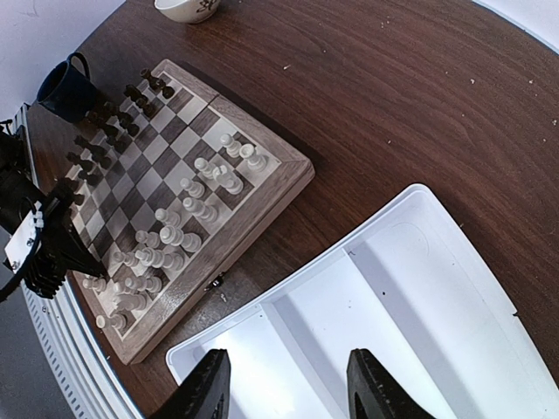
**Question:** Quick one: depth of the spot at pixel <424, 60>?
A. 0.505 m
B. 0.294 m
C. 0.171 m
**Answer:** B.

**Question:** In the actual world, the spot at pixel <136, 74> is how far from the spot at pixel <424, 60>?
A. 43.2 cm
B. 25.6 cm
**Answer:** A.

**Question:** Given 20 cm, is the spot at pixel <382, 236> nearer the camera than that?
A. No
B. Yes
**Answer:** A.

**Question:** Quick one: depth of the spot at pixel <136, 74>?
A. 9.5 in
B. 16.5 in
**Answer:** B.

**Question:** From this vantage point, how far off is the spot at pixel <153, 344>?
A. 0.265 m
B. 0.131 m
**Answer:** A.

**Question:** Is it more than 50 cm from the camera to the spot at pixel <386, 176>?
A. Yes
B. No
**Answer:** B.

